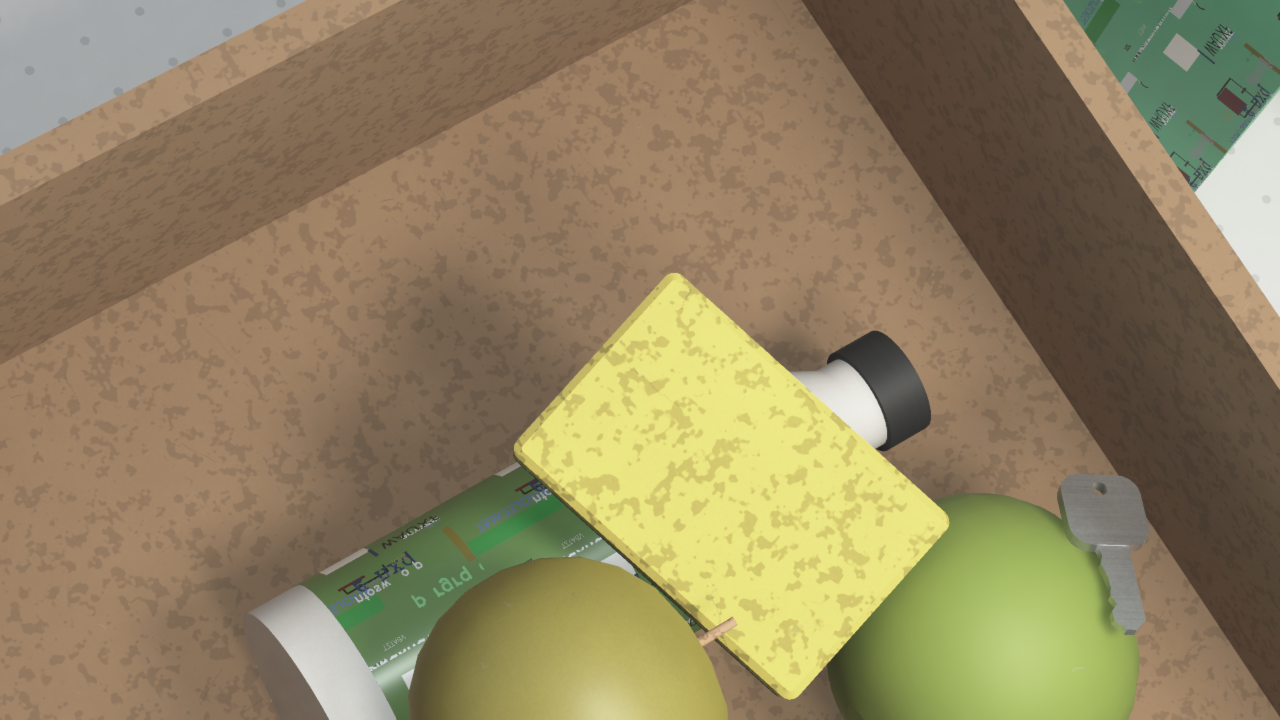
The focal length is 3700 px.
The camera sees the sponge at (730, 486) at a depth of 911 mm.
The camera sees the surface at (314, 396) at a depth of 1002 mm.
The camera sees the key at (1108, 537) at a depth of 943 mm.
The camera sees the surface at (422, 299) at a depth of 1015 mm.
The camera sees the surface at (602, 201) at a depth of 1033 mm.
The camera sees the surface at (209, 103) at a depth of 902 mm.
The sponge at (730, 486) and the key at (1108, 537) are 103 mm apart.
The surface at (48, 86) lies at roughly 1022 mm from the camera.
